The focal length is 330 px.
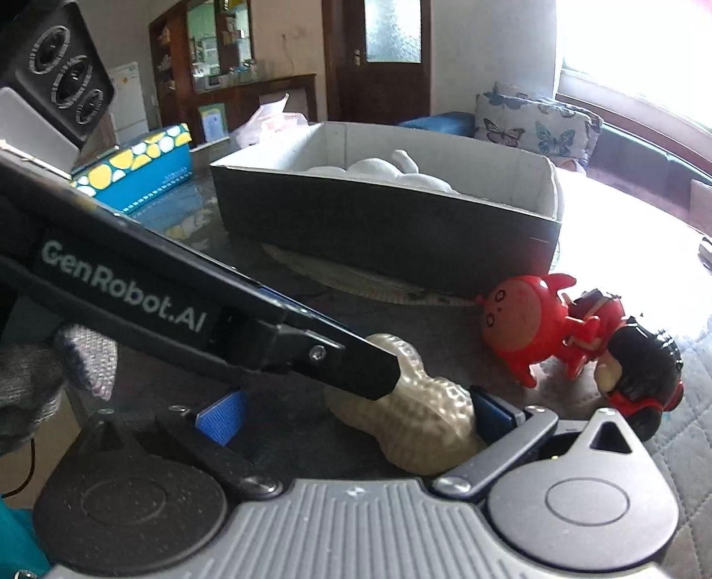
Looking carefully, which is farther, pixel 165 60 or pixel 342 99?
pixel 165 60

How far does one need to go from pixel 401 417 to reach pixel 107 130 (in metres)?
4.648

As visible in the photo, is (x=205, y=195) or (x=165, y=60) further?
(x=165, y=60)

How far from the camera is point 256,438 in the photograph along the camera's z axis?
148mm

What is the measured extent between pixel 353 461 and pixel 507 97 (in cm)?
175.3

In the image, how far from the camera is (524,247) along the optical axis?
0.571 ft

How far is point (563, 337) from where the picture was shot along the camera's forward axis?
0.144 metres

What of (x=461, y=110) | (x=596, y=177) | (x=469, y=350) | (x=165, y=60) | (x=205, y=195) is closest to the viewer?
(x=469, y=350)

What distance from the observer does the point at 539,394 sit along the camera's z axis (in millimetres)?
157

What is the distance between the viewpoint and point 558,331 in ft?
0.469

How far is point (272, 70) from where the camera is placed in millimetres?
2183

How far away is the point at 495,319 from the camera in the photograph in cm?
16.1

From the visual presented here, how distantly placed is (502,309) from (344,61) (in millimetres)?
2675

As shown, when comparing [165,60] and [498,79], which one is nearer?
[498,79]

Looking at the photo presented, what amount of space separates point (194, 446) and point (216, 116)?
4477 mm

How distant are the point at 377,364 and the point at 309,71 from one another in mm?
2695

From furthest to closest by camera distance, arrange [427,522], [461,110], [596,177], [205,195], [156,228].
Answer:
[461,110] → [596,177] → [205,195] → [156,228] → [427,522]

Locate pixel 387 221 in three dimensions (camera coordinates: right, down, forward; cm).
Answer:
(2.1, -5.7, 20.7)

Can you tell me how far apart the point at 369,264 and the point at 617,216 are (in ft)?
1.242

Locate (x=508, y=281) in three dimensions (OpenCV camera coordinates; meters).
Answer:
(0.081, -0.015, 0.161)

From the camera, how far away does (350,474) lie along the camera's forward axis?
0.134m

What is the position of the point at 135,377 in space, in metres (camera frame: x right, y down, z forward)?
(-0.140, 0.043, 0.174)

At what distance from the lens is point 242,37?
7.306ft
